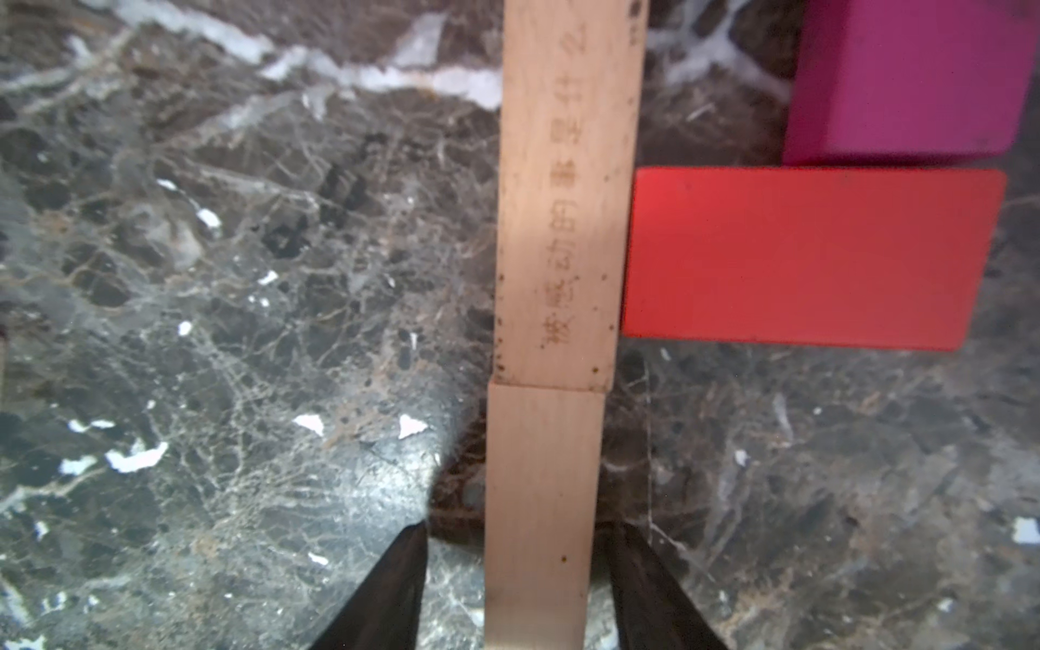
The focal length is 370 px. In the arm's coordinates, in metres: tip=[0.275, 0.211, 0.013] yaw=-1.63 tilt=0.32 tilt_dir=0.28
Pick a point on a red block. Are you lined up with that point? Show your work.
Red block: pixel (805, 259)
Where the gripper would land: (516, 542)
Gap right in the picture ≈ 0.054 m
Gap up in the picture ≈ 0.067 m
Picture right, in the arm's axes = (cos(yaw), sin(yaw)) = (cos(-1.63), sin(-1.63)) = (-0.059, -0.998)
Picture up, in the arm's axes = (-sin(yaw), cos(yaw)) = (0.998, -0.059)
Move = gap right × picture right + gap up × picture up = 0.054 × (-0.059, -0.998) + 0.067 × (0.998, -0.059) = (0.064, -0.058) m
Target = tip + move = (0.275, 0.211) + (0.064, -0.058) = (0.339, 0.153) m
Length of the move = √(0.064² + (-0.058)²) = 0.086 m
Lined up (within 0.02 m)? 0.086 ≥ 0.02, so no
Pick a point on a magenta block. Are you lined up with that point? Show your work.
Magenta block: pixel (912, 79)
Where the gripper would land: (516, 542)
Gap right in the picture ≈ 0.066 m
Gap up in the picture ≈ 0.094 m
Picture right, in the arm's axes = (cos(yaw), sin(yaw)) = (cos(-1.63), sin(-1.63)) = (-0.059, -0.998)
Picture up, in the arm's axes = (-sin(yaw), cos(yaw)) = (0.998, -0.059)
Move = gap right × picture right + gap up × picture up = 0.066 × (-0.059, -0.998) + 0.094 × (0.998, -0.059) = (0.090, -0.071) m
Target = tip + move = (0.275, 0.211) + (0.090, -0.071) = (0.365, 0.140) m
Length of the move = √(0.090² + (-0.071)²) = 0.115 m
Lined up (within 0.02 m)? 0.115 ≥ 0.02, so no
